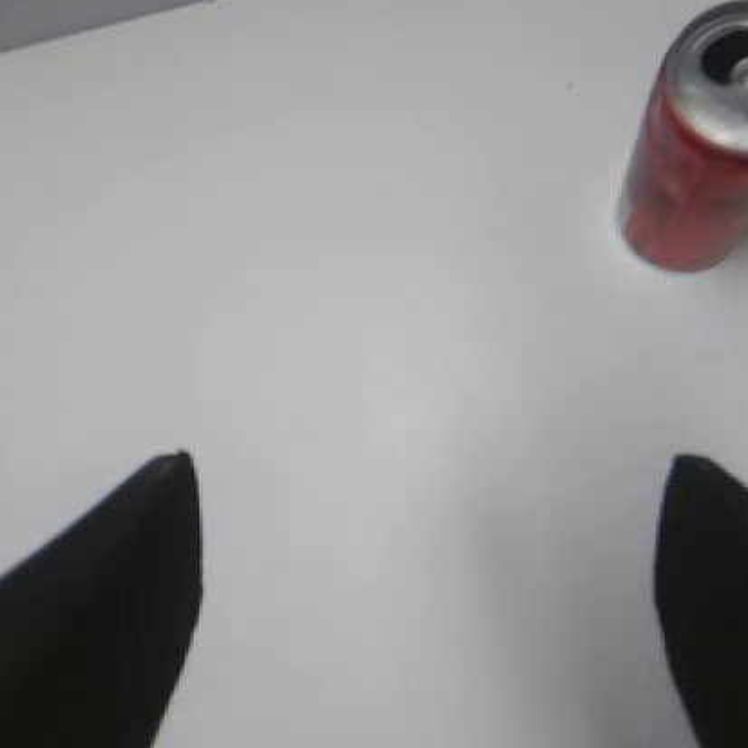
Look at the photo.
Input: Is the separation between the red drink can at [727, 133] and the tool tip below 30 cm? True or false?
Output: true
